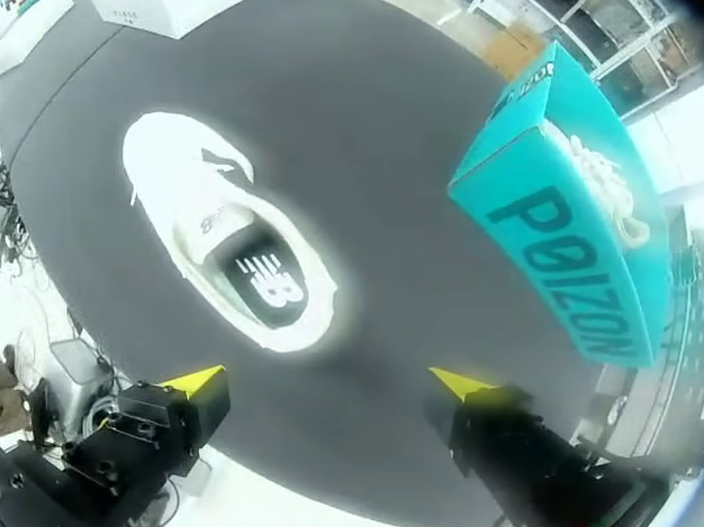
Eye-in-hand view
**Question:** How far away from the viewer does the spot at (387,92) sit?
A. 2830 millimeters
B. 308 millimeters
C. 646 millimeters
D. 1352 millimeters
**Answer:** B. 308 millimeters

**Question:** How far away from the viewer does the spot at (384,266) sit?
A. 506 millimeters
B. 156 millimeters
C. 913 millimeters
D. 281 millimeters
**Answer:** D. 281 millimeters

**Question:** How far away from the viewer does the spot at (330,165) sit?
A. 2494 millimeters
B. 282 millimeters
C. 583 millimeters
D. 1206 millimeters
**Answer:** B. 282 millimeters

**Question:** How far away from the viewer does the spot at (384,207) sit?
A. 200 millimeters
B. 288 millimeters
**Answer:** B. 288 millimeters

